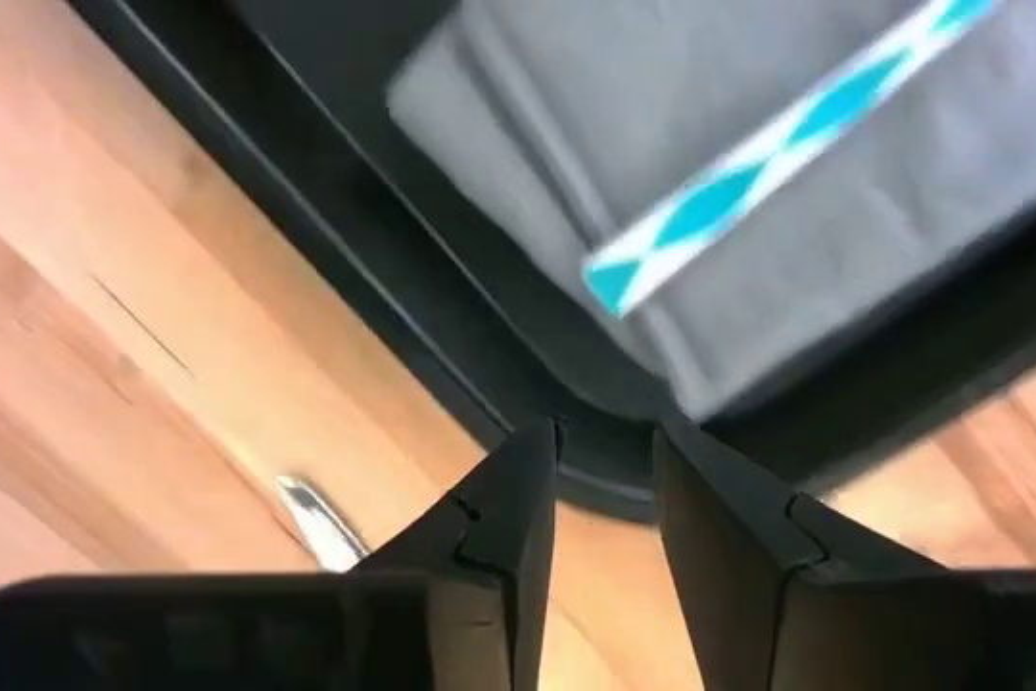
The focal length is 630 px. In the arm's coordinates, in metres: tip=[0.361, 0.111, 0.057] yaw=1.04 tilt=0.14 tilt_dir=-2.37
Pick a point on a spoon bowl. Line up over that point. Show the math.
Spoon bowl: at (313, 517)
Going straight down, the gripper lands at: (631, 348)
Error right in the picture ≈ -0.098 m
Error up in the picture ≈ -0.064 m
Picture right, in the arm's axes = (cos(yaw), sin(yaw)) = (cos(1.04), sin(1.04)) = (0.506, 0.862)
Picture up, in the arm's axes = (-sin(yaw), cos(yaw)) = (-0.862, 0.506)
Move = error right * picture right + error up * picture up = -0.098 * (0.506, 0.862) + (-0.064) * (-0.862, 0.506) = (0.006, -0.117) m
Goal = tip + move = (0.361, 0.111) + (0.006, -0.117) = (0.367, -0.006) m
Distance to move = sqrt(0.006^2 + (-0.117)^2) = 0.117 m
Already lined up (within 0.02 m)? 0.117 >= 0.02, so no
